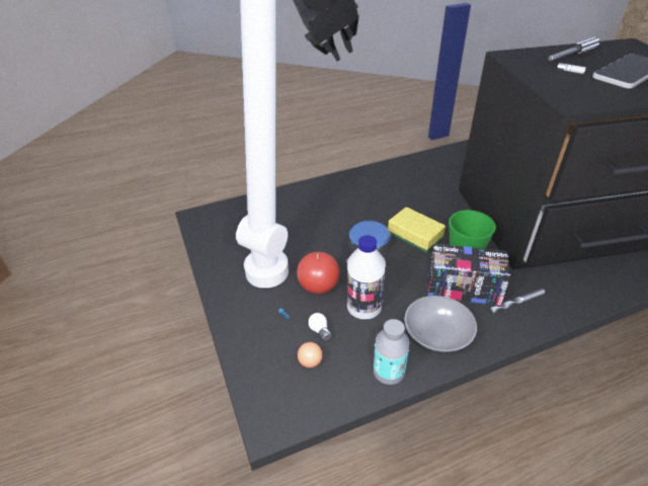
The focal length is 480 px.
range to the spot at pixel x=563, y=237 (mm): 889
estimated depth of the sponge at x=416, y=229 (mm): 991
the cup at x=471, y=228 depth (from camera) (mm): 971
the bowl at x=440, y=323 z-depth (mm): 842
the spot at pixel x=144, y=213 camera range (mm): 2538
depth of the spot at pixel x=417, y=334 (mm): 821
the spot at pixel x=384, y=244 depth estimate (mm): 960
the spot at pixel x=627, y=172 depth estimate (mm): 762
